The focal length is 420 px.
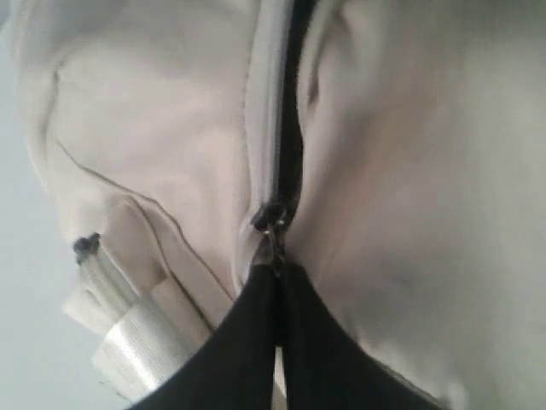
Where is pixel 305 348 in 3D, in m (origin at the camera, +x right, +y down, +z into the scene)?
(0.006, 0.030, 0.077)

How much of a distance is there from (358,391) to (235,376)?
0.019 m

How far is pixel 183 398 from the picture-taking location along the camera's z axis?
0.201ft

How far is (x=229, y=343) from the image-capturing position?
0.259 ft

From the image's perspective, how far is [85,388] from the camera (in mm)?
320

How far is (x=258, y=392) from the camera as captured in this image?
6.5cm

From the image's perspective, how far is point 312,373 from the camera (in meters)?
0.069

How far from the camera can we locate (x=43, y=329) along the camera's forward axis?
1.080 ft

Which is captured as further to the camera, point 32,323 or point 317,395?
point 32,323

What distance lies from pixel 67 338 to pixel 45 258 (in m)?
0.064

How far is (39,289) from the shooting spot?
332mm

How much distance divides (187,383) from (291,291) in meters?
0.038

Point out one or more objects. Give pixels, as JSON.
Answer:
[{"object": "zipper", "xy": [289, 128]}]

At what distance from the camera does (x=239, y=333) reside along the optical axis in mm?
82

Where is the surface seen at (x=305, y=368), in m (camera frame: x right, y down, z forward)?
(0.006, 0.030, 0.071)

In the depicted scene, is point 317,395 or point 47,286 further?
point 47,286

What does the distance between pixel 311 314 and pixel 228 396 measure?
3.2cm
